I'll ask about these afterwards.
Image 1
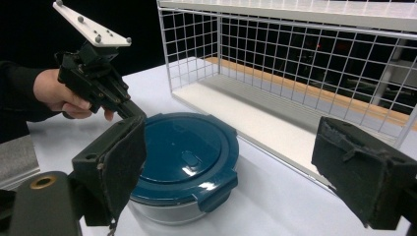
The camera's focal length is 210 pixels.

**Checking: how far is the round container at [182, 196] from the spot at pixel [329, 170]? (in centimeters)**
12.9 cm.

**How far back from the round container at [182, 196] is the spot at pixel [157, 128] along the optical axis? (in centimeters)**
8.8 cm.

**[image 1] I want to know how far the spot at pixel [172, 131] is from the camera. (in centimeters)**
26.3 cm.

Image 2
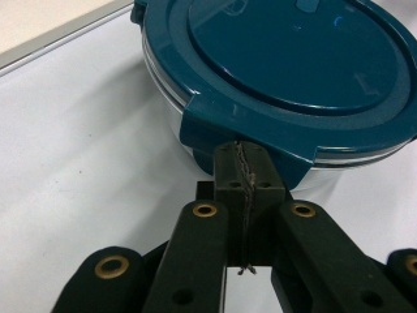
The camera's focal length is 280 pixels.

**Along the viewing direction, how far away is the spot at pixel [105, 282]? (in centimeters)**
5.4 cm.

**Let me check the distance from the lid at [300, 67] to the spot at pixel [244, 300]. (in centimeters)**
10.9 cm.

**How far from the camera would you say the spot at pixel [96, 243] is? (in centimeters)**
13.9 cm.

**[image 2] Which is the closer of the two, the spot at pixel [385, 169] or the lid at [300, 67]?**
The lid at [300, 67].

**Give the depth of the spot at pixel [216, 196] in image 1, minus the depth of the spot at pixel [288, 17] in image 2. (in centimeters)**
4.7 cm.

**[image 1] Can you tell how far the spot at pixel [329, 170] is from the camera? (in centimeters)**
8.5 cm.

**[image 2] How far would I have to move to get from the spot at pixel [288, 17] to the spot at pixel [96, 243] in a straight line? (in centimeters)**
14.8 cm.

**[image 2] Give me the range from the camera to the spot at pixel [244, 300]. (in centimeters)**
13.4 cm.

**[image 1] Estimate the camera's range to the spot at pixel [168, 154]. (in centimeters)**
22.9 cm.

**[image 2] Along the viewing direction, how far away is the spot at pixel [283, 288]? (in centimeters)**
7.2 cm.

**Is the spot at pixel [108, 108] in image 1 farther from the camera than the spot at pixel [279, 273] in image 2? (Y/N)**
Y.

